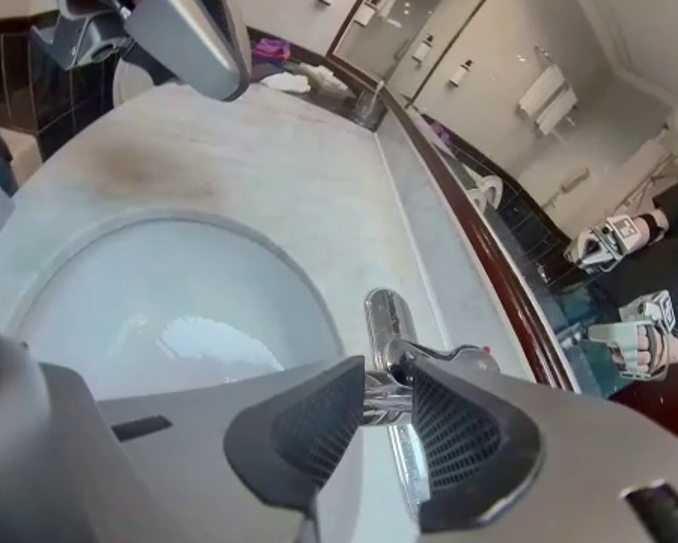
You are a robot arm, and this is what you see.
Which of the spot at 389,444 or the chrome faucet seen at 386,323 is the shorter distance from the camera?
spot at 389,444
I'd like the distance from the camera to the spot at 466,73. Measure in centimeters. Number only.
83.6
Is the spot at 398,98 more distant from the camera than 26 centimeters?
yes
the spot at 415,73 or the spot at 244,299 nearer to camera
spot at 244,299
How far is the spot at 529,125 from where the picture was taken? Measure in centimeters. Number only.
99.1
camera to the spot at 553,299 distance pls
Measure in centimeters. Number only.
55.2
